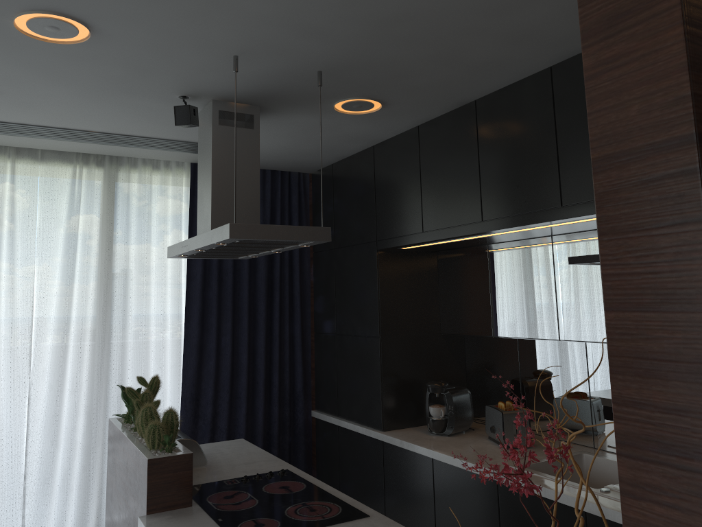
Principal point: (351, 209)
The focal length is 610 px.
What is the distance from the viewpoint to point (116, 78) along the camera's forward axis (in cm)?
269

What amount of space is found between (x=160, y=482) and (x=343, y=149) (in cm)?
233

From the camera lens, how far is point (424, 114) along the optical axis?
10.9ft

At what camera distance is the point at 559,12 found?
7.12 feet

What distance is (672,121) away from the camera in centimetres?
54

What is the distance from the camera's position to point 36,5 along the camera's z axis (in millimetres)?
2023

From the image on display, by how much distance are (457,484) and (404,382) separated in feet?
2.72

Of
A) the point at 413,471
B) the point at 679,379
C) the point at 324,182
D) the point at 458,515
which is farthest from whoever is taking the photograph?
the point at 324,182

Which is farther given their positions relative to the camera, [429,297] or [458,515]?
[429,297]

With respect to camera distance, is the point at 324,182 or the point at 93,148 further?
the point at 324,182

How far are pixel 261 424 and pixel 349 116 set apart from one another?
7.63ft

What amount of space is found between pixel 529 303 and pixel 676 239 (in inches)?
115

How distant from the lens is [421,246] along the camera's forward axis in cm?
363

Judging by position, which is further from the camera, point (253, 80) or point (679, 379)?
point (253, 80)

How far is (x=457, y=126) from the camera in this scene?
10.5 feet

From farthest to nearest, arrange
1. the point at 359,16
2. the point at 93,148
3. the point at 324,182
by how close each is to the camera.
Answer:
the point at 324,182, the point at 93,148, the point at 359,16

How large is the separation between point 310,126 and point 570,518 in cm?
231

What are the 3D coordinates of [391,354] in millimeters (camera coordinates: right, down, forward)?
(250, 905, 3781)

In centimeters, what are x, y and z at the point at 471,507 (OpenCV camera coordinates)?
(59, 145, 296)

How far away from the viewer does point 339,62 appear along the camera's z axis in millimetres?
2575

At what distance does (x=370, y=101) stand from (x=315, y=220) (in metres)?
1.71

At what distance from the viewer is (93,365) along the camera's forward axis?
3.90m

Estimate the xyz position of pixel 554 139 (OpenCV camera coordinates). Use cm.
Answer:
(88, -30, 262)
